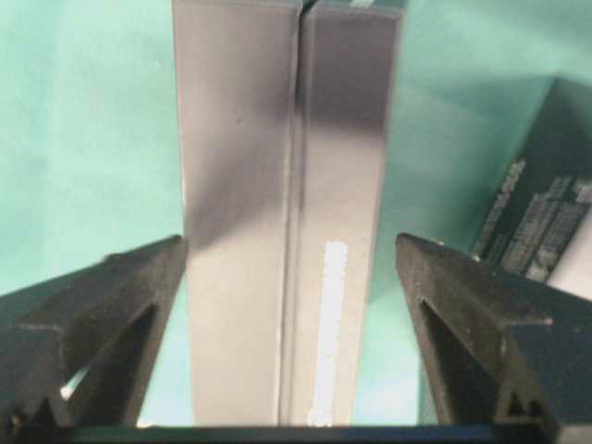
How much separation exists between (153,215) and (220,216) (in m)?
0.115

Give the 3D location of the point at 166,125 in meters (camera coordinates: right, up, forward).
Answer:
(-0.051, 0.042, 0.242)

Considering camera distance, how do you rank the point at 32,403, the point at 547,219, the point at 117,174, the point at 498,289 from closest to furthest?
the point at 32,403 → the point at 498,289 → the point at 547,219 → the point at 117,174

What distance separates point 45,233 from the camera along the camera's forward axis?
11.01 inches

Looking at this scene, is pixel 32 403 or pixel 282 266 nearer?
pixel 32 403

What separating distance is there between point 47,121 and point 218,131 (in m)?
0.137

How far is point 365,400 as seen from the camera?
304mm

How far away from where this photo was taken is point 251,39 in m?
0.134

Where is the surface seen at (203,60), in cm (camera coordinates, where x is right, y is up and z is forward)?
(-2.0, 3.9, 13.9)

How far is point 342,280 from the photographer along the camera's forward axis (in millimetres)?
159

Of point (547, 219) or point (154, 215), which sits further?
point (154, 215)

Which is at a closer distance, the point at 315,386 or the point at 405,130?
the point at 315,386

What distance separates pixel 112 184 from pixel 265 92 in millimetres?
142

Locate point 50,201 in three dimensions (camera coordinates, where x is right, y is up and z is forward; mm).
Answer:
(-109, 13, 271)

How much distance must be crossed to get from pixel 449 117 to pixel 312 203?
0.098 meters

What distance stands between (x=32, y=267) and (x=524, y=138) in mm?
228

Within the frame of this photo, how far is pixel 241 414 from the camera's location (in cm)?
18.9

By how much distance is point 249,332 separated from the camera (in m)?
0.173

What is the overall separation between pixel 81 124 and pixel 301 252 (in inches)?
5.43

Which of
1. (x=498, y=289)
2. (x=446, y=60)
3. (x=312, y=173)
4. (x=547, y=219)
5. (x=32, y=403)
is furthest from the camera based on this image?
(x=446, y=60)

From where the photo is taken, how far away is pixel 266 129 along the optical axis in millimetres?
143

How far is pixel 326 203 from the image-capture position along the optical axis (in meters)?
0.149

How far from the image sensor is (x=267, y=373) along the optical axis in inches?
7.05
